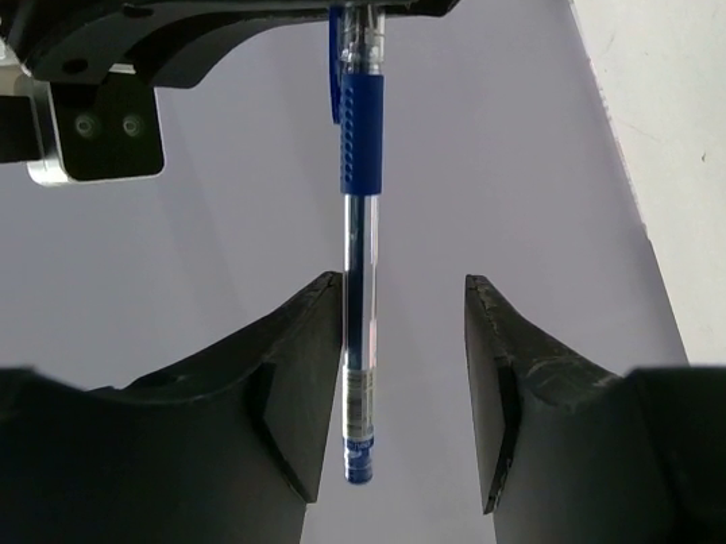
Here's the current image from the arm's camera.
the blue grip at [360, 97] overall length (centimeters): 3
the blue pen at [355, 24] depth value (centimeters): 12
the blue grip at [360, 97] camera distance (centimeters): 12
